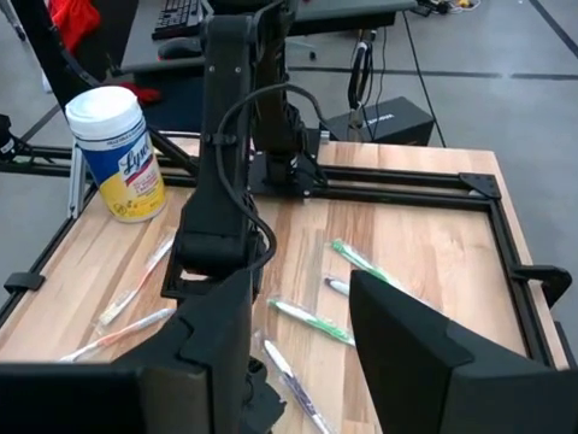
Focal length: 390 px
the spot at pixel <366, 139> camera range (feet) = 6.1
the spot at pixel <553, 37> to the spot at pixel <505, 328> depth separation (feet) = 8.7
the spot at pixel <27, 191> behind the spot at pixel <508, 264> (depth) (feet) = 4.5
which nearer the spot at pixel <444, 124> or the spot at pixel <6, 46> = spot at pixel <444, 124>
the spot at pixel <505, 328>–the spot at pixel <366, 139> distance (feet) = 4.6
